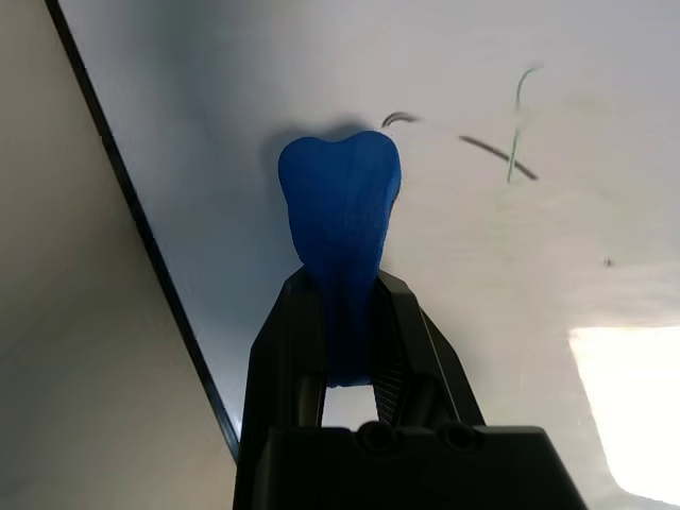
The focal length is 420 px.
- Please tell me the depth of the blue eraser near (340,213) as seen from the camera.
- 122mm.
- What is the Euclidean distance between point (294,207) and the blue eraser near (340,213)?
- 13mm.
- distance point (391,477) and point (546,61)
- 130mm.
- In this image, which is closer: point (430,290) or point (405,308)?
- Point (405,308).
